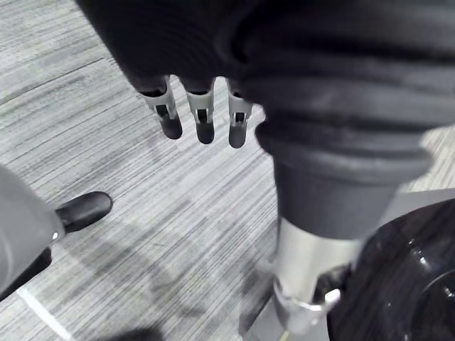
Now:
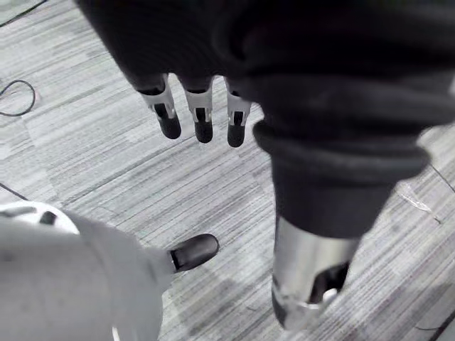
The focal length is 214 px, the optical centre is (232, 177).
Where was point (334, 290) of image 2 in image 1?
on the gripper
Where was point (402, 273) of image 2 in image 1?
hidden
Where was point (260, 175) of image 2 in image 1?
hidden
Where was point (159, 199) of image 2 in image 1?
[36, 146]
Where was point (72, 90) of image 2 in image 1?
out of view
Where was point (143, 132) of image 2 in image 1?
[3, 63]
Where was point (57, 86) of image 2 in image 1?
out of view
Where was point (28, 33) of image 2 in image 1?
out of view
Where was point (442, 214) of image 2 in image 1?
hidden
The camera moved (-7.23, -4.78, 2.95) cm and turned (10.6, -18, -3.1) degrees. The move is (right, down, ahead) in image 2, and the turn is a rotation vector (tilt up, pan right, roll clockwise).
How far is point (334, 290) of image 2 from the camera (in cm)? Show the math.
Same point in image 1: it moves with the camera, so can't triangulate
Estimated depth ≈ 9.8 cm
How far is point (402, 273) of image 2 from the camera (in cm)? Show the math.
Same point in image 1: hidden, so can't triangulate
Estimated depth ≈ 54.7 cm
